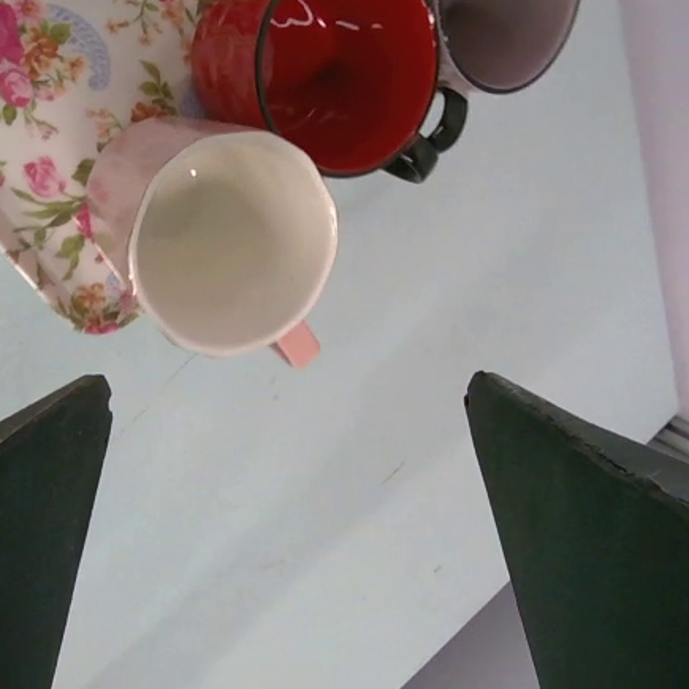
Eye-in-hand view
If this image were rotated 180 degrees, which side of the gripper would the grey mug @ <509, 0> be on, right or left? left
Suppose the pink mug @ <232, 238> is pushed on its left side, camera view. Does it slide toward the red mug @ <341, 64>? yes
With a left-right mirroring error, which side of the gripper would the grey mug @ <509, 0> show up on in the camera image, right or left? left
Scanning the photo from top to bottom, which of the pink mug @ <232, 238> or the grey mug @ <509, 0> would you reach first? the grey mug
